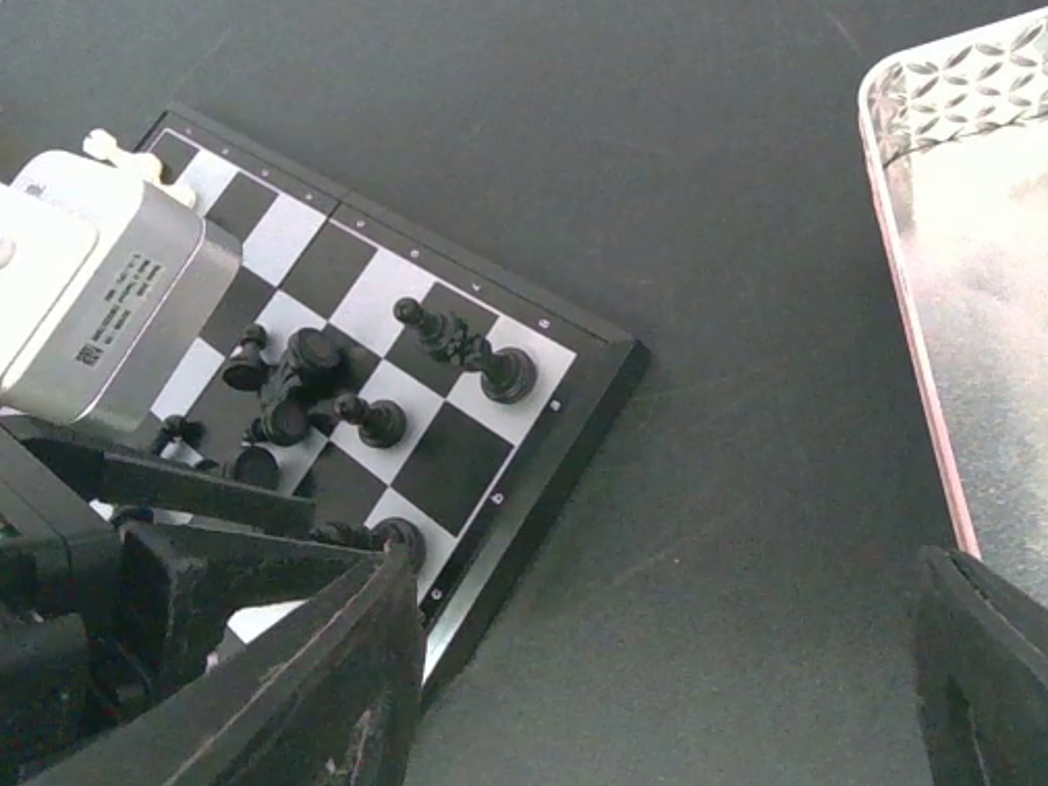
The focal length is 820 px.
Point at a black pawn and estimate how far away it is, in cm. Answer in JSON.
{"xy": [380, 419], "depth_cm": 25.0}
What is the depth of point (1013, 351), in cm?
21.4
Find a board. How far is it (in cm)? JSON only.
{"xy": [480, 471], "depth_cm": 24.1}
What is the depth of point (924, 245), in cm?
23.4
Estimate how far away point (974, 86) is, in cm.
22.2
